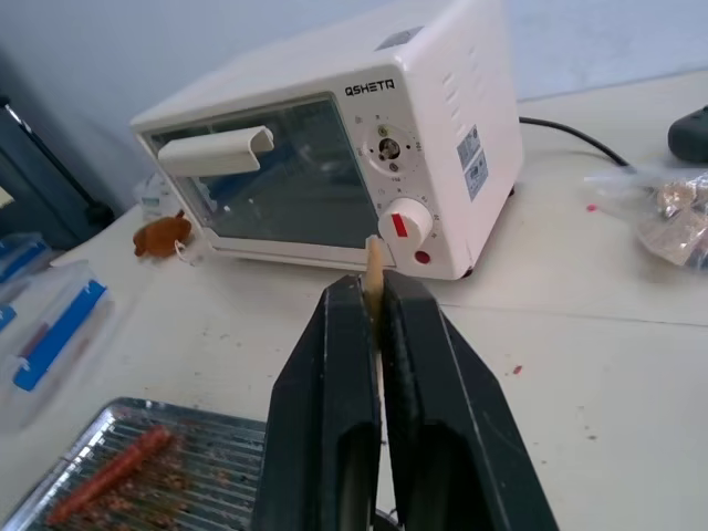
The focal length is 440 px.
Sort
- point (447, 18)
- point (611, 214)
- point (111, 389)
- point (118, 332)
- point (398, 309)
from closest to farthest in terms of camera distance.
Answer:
point (398, 309), point (447, 18), point (611, 214), point (111, 389), point (118, 332)

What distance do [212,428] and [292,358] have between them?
0.303m

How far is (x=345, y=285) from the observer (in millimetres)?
85

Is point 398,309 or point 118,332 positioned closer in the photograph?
point 398,309

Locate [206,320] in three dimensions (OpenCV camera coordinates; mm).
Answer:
(-155, 63, 479)

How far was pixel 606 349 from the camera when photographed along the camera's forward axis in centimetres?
27.0

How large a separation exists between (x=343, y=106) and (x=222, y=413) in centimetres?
25.3

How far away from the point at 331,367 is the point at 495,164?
1.099ft

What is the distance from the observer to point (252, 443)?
31.0cm

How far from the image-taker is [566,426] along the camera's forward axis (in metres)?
0.242

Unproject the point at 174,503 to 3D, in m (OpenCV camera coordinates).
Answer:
(-0.117, 0.164, 0.293)

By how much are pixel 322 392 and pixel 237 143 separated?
29.3 centimetres

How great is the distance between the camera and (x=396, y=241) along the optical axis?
12.64 inches

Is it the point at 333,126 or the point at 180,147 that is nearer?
the point at 333,126

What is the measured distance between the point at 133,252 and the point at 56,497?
448mm

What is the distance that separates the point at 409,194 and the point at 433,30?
0.344 feet

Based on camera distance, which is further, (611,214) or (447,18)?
(611,214)

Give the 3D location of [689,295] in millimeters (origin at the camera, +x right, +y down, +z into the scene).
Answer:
(220, 21, 277)

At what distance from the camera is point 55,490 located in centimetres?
34.1

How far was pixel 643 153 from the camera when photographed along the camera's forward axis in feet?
1.309

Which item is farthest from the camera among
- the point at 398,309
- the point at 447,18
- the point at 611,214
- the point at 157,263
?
the point at 157,263

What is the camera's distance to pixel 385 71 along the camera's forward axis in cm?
25.6

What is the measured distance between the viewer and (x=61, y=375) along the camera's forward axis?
50.4cm
